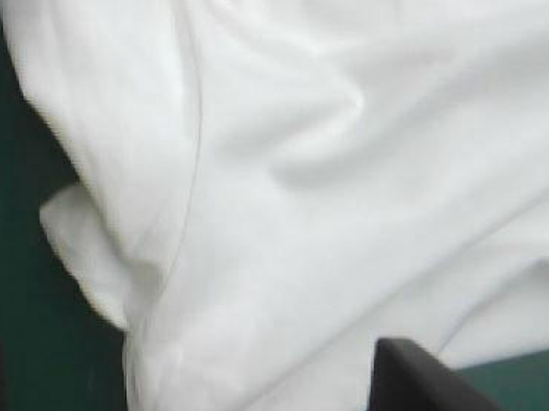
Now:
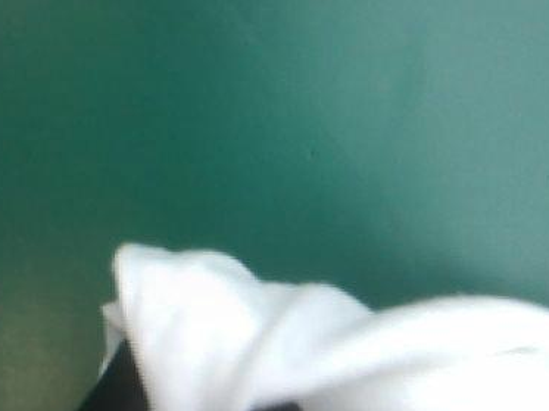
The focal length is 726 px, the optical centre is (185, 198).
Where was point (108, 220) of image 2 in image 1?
out of view
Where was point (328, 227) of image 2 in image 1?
out of view
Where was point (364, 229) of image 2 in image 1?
out of view
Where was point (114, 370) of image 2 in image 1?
on the gripper
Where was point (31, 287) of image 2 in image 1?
out of view
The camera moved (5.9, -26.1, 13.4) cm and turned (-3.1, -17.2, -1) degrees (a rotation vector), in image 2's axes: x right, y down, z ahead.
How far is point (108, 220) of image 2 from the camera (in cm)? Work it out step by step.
Match in image 1: out of view, so can't triangulate
Depth by eye ≈ 17.0 cm
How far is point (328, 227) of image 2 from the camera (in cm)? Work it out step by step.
Match in image 1: out of view, so can't triangulate
Depth by eye ≈ 15.8 cm
